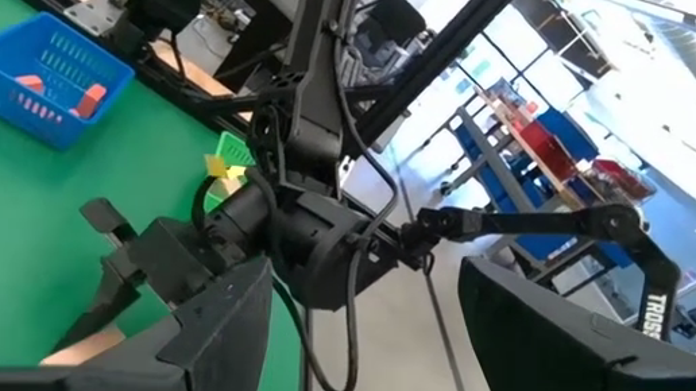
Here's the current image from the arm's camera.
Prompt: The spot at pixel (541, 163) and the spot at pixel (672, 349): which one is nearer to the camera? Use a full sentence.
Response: Of the spot at pixel (541, 163) and the spot at pixel (672, 349), the shallower in depth is the spot at pixel (672, 349).

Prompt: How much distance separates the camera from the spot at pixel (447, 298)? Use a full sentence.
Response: The estimated depth of the spot at pixel (447, 298) from the camera is 285.5 cm.

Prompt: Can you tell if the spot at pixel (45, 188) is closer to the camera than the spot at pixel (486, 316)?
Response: nope

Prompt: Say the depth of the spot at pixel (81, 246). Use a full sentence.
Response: In camera coordinates, the spot at pixel (81, 246) has a depth of 37.5 cm.

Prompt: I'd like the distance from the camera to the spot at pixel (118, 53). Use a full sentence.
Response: In this image, the depth of the spot at pixel (118, 53) is roughly 59.0 cm.

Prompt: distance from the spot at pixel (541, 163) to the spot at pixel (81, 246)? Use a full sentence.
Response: The spot at pixel (81, 246) lies at a distance from the spot at pixel (541, 163) of about 354.1 cm.

